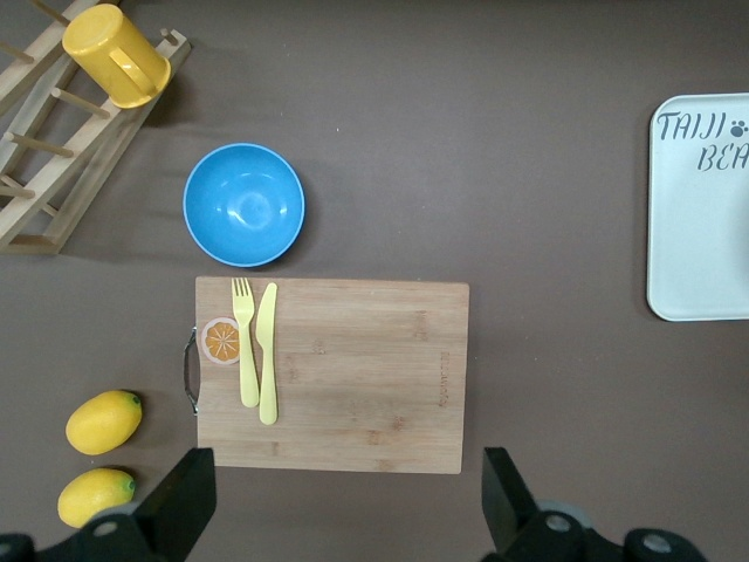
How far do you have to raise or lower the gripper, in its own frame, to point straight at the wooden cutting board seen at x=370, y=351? 5.1 centimeters down
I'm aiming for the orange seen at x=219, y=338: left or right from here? left
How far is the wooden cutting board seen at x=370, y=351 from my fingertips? about 38.8 centimeters
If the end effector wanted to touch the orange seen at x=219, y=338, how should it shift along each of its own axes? 18.3 centimeters left / 3.6 centimeters down / 38.4 centimeters forward
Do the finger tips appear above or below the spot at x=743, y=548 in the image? above
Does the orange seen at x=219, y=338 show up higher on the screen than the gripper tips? yes
